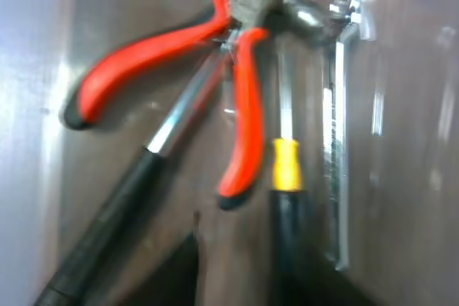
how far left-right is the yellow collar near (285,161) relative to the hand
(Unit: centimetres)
That's 2.0 centimetres to the right.
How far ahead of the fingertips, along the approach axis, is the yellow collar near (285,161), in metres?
The yellow collar near (285,161): 0.054 metres.
